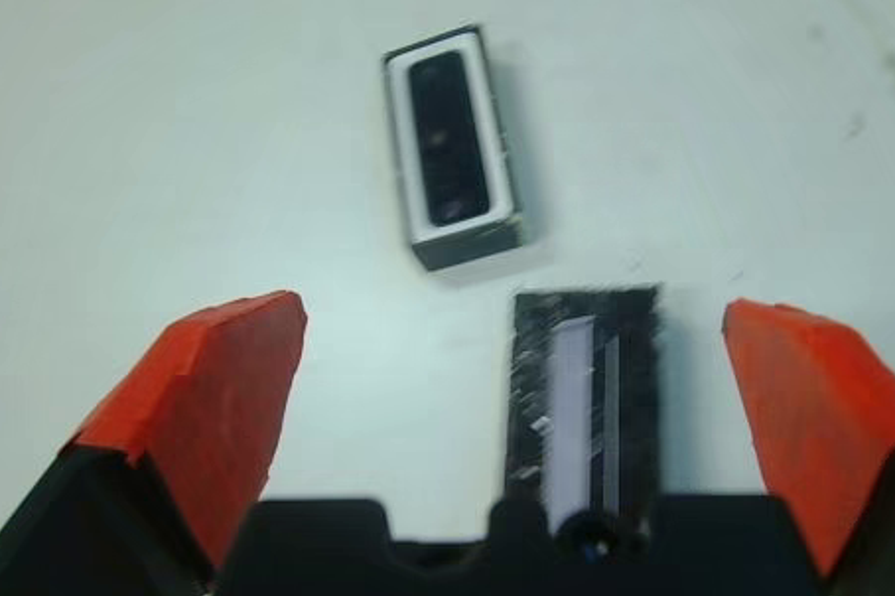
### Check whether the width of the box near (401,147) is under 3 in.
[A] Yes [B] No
A

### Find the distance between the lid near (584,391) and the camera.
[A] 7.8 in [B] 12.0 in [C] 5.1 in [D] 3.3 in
A

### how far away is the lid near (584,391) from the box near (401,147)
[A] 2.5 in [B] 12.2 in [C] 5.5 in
C

